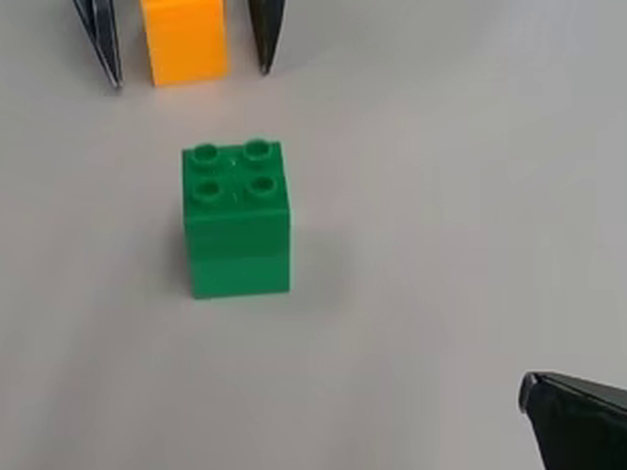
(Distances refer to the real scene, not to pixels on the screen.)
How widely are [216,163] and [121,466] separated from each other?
8.9 centimetres

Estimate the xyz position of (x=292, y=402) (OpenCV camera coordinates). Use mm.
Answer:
(-6, 47, 221)

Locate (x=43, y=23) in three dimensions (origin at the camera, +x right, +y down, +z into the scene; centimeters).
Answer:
(-12.4, -9.8, 36.3)

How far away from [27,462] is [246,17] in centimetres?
22.3

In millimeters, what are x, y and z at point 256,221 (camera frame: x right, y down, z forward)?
(-16, -3, 223)

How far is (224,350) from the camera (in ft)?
0.767

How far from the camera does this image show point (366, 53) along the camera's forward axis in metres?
0.341

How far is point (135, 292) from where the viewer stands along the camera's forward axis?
24.9 cm

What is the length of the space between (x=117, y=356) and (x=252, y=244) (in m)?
0.053

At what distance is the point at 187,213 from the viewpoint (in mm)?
219

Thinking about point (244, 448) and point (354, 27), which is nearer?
point (244, 448)

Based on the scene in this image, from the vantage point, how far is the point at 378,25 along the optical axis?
0.355m

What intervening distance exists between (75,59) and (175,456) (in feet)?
0.667

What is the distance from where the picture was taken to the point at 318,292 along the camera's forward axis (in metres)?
0.250

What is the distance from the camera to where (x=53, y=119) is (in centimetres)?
31.4

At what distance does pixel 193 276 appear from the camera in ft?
0.774

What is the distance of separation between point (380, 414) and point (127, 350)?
0.253 feet

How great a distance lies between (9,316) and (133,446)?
66 mm

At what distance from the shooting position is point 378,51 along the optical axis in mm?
342
